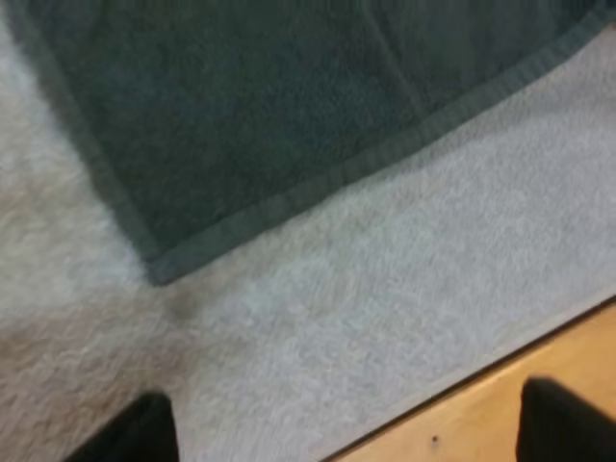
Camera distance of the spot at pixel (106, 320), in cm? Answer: 22.3 cm.
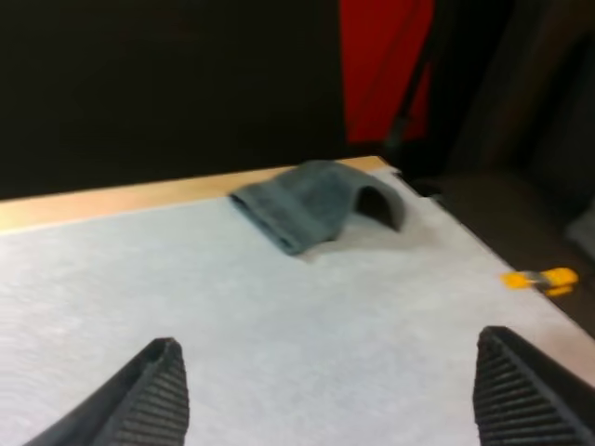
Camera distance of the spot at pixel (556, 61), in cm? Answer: 132.0 cm.
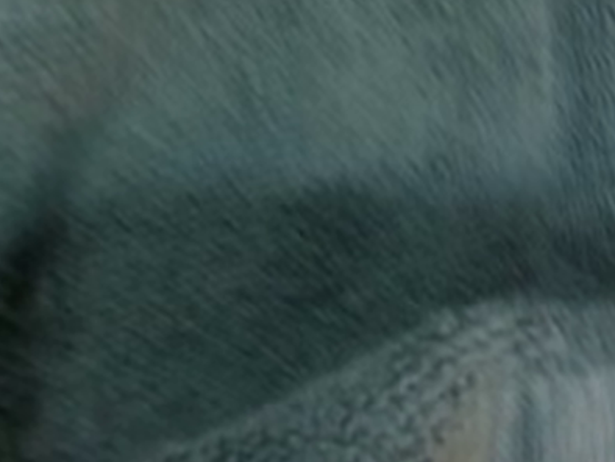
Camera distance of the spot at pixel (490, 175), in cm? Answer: 13.3 cm.
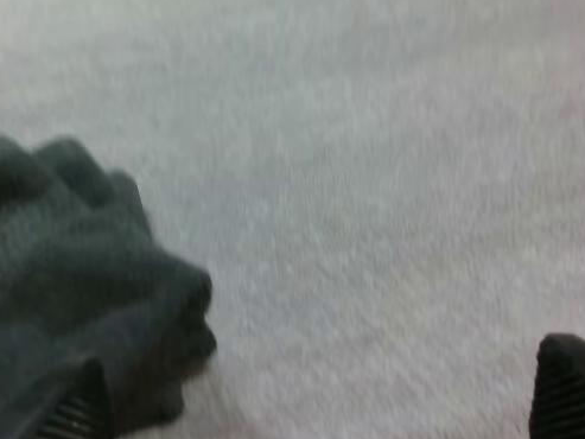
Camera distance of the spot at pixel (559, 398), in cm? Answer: 9.0 cm.
